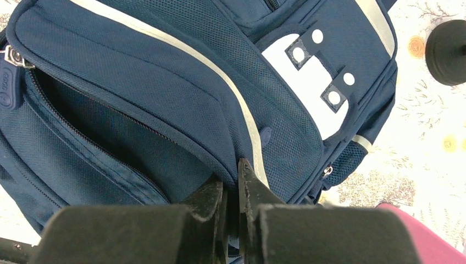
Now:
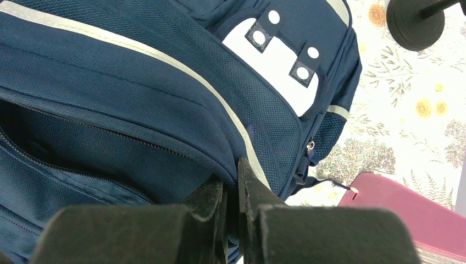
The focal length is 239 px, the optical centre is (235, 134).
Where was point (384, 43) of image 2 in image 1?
[420, 76]
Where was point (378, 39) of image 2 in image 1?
[414, 71]
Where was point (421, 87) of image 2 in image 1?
[450, 122]
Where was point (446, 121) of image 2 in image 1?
out of view
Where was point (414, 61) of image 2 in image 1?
[447, 96]
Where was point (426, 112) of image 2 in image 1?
[451, 147]
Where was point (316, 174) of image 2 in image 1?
[339, 201]
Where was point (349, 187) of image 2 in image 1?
hidden
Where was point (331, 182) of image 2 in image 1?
hidden
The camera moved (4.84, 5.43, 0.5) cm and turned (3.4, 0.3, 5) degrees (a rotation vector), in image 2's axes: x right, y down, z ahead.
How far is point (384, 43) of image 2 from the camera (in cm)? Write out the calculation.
In image 1: (420, 76)
Lens distortion: small
Corrected for the turn = (420, 76) rotated by (-3.4, -0.3, -5) degrees = (410, 76)
Parallax in y = 76 − 43 = 33 px
Pixels from centre = 76 − 134 = -58 px
Depth = (focal length × move down − pixels from centre × move ahead) / parallax = (239 × 5.43 − (-58) × 0.5) / 33 = (1297.77 − (-29)) / 33 = 1326.77 / 33 = 40.2 cm
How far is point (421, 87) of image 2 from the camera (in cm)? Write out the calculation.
In image 1: (450, 122)
Lens distortion: small
Corrected for the turn = (450, 122) rotated by (-3.4, -0.3, -5) degrees = (446, 118)
Parallax in y = 118 − 87 = 31 px
Pixels from centre = 118 − 134 = -16 px
Depth = (focal length × move down − pixels from centre × move ahead) / parallax = (239 × 5.43 − (-16) × 0.5) / 31 = (1297.77 − (-8)) / 31 = 1305.77 / 31 = 42.1 cm
